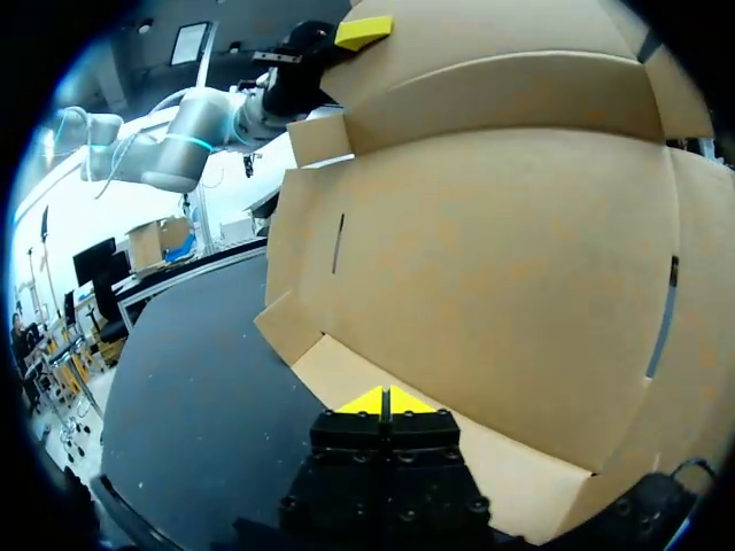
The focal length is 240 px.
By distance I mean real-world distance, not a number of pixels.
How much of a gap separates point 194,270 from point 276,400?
1199mm

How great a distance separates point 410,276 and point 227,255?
4.100ft

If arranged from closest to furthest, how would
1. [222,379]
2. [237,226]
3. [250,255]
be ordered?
1. [222,379]
2. [250,255]
3. [237,226]

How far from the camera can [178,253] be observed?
1097 millimetres

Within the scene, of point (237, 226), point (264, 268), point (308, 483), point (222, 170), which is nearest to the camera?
point (308, 483)

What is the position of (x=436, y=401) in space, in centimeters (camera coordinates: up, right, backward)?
(-5.8, 2.9, -12.0)

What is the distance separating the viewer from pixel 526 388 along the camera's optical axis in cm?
8.2

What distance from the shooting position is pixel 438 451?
6.8 cm

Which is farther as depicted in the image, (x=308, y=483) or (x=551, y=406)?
(x=551, y=406)

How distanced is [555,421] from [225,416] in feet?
0.581

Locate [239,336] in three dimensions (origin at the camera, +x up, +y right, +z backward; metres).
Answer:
(-0.042, -0.141, -0.204)

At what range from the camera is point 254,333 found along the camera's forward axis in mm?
209

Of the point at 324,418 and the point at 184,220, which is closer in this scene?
the point at 324,418

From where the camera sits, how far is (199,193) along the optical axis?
96.6 cm

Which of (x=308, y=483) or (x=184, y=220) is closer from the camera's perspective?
(x=308, y=483)

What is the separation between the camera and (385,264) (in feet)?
0.483

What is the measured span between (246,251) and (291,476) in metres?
1.285

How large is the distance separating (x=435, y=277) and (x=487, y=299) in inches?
1.20

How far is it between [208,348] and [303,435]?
15.1 centimetres

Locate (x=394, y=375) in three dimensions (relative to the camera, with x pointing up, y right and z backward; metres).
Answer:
(-0.050, 0.007, -0.141)

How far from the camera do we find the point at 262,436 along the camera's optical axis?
10.3 centimetres

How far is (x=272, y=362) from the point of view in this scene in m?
0.168

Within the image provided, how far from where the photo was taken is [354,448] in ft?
0.227
